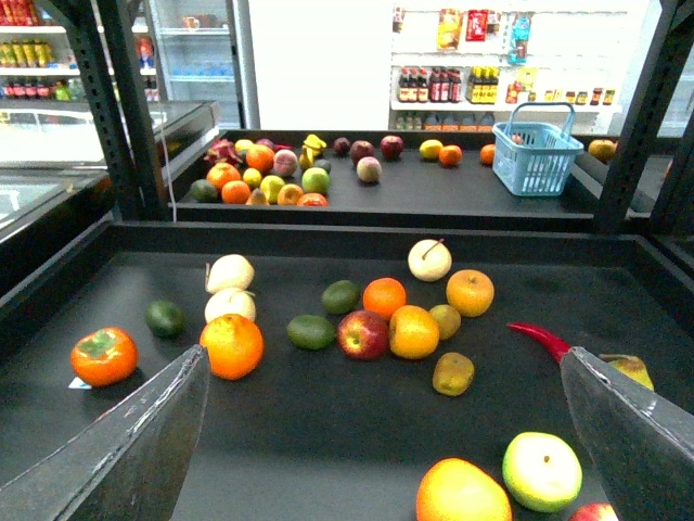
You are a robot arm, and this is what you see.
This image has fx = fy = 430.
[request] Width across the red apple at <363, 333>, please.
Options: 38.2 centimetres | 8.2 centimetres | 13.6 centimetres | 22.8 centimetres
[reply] 8.2 centimetres
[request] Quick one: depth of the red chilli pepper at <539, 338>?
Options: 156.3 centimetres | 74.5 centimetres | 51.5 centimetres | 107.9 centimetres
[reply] 74.5 centimetres
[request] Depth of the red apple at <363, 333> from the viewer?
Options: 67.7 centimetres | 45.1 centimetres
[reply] 67.7 centimetres
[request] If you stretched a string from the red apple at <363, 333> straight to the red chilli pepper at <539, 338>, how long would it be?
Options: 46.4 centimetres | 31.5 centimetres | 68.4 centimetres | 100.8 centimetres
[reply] 31.5 centimetres
